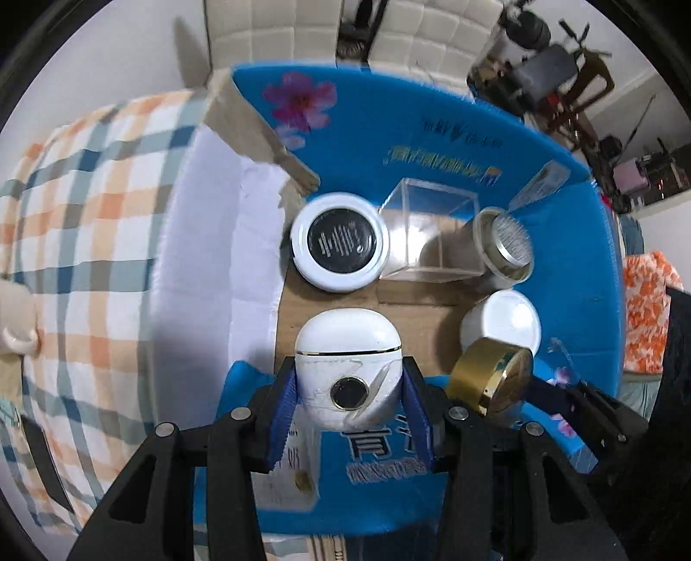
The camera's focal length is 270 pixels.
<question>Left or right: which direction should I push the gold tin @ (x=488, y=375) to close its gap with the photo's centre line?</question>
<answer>Left</answer>
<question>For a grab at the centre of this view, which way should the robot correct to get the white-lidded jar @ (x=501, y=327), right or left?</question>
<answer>Right</answer>
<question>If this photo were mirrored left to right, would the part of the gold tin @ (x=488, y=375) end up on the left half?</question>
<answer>Yes</answer>
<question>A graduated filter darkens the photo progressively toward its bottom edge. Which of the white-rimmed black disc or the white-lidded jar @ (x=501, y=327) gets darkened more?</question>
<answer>The white-lidded jar</answer>
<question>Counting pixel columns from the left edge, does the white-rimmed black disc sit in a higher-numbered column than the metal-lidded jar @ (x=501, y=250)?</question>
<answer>No</answer>
